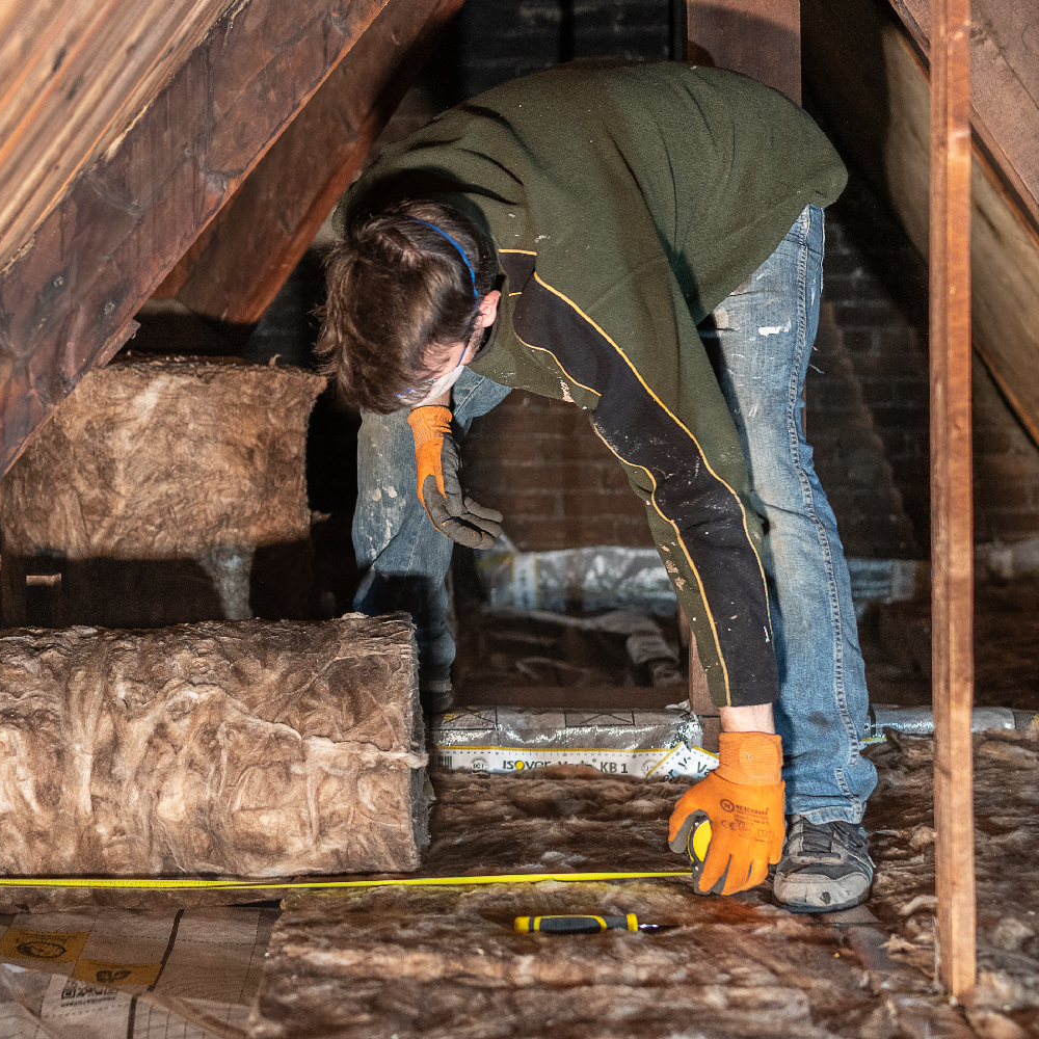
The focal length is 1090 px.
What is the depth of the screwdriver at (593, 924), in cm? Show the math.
Edges: (514, 927), (670, 925)
True span parallel to the image plane ~ 20.4 cm
Apparent span = sqrt((670 - 514)**2 + (927 - 925)**2) = 156 px
Depth = focal length * true span / apparent span = 1090 * 20.4 / 156 = 142.5 cm
